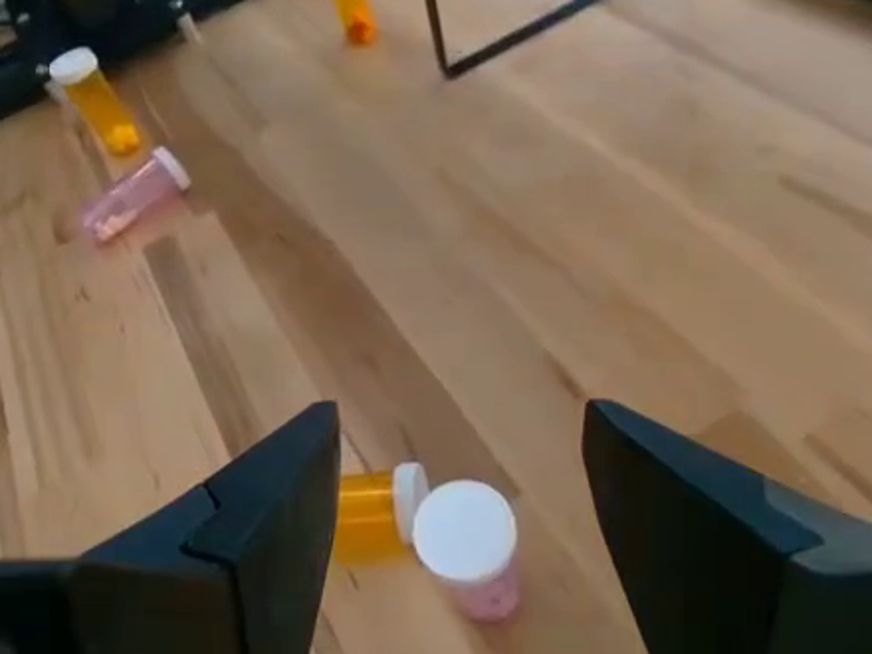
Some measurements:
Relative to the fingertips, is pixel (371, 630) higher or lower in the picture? lower
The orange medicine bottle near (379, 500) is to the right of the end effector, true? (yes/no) no
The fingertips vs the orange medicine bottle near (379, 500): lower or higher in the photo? higher
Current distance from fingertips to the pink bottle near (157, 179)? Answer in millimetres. 314 mm
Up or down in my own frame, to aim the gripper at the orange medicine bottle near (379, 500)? down
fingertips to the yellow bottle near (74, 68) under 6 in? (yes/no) no
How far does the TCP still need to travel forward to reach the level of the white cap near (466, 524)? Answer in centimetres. 4 cm
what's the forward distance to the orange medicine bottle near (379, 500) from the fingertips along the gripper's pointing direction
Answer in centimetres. 9 cm
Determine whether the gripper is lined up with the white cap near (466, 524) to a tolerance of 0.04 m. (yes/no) no
